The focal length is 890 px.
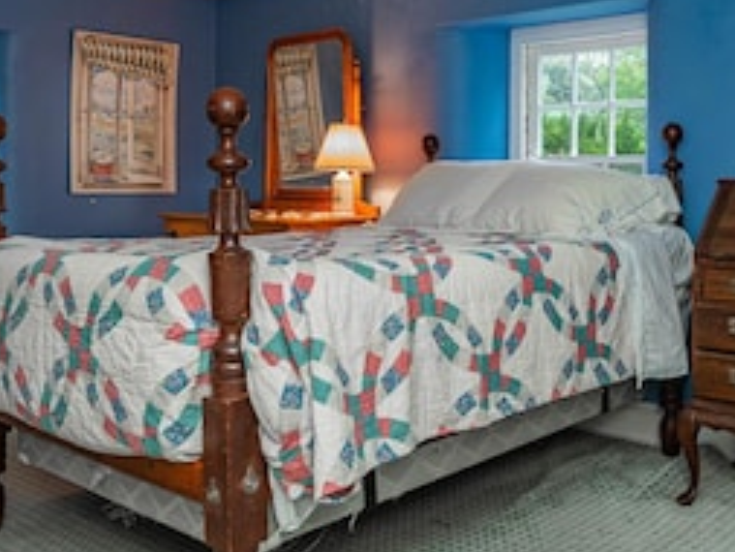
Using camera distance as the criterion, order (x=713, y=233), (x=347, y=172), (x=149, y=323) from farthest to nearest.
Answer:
(x=347, y=172)
(x=713, y=233)
(x=149, y=323)

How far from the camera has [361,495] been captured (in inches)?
97.4

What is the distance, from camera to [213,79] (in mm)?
5666

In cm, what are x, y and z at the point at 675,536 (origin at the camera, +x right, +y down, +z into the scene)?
(95, 79, 268)

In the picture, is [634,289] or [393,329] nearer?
[393,329]

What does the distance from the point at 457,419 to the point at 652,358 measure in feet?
3.29

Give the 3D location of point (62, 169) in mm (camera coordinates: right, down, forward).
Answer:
(-1583, -593, 5073)

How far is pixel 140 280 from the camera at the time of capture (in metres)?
2.18

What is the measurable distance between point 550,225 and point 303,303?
1.38m

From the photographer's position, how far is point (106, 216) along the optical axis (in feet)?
17.3

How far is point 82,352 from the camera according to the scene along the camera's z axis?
2.34 metres

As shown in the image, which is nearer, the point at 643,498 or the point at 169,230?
the point at 643,498

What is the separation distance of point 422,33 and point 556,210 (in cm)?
163

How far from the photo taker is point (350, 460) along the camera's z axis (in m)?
2.17

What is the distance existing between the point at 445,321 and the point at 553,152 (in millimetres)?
2031

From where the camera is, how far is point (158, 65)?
5403mm

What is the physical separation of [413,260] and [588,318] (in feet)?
2.70

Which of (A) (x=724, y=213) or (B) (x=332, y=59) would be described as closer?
(A) (x=724, y=213)

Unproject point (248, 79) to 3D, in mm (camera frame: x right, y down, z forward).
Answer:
(-686, -1192, 5435)

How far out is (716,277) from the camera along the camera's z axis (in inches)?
106

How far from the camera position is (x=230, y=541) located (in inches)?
81.4

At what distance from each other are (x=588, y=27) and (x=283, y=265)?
8.17 ft

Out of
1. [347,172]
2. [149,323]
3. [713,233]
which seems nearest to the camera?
[149,323]
